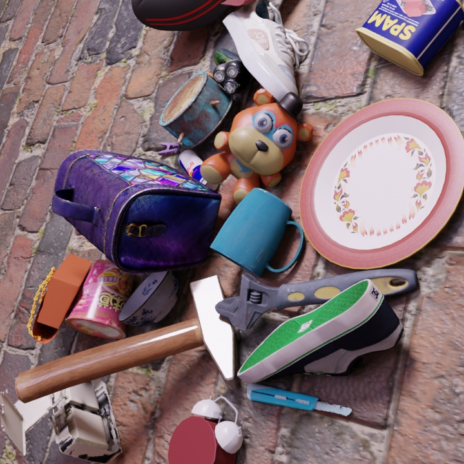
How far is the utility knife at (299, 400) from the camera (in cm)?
71.5
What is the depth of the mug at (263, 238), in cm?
80.3
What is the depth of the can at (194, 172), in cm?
96.4
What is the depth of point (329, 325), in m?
0.651
